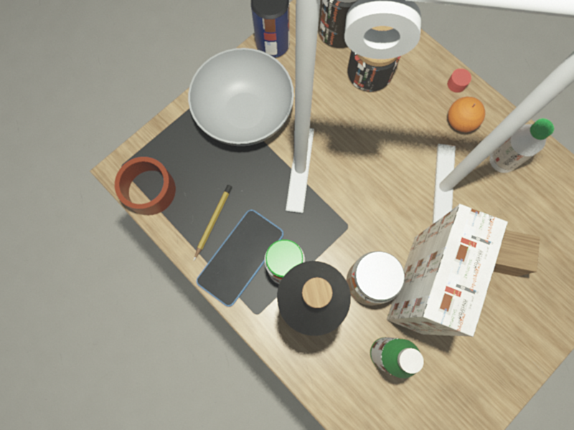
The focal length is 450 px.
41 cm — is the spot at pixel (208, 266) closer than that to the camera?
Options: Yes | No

No

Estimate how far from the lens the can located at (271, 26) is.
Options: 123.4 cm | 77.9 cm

77.9 cm

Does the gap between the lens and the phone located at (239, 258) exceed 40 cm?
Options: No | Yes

Yes

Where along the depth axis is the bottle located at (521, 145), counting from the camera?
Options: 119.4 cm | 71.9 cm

71.9 cm

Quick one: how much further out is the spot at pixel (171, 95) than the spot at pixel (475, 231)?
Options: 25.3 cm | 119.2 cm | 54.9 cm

119.2 cm

